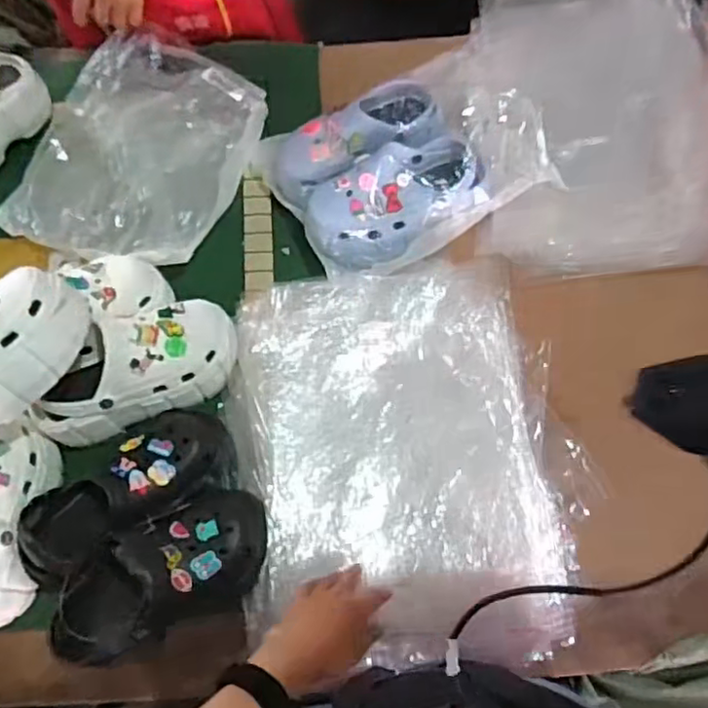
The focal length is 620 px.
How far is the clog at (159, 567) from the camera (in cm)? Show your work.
Opposite edges: (49, 634), (267, 525)
Physical size ≈ 26.1 cm
Apparent size = √((267 - 49)² + (634 - 525)²) = 244 px
Distance from the camera = focal length × physical size / apparent size = 620 × 26.1 / 244 = 66.3 cm
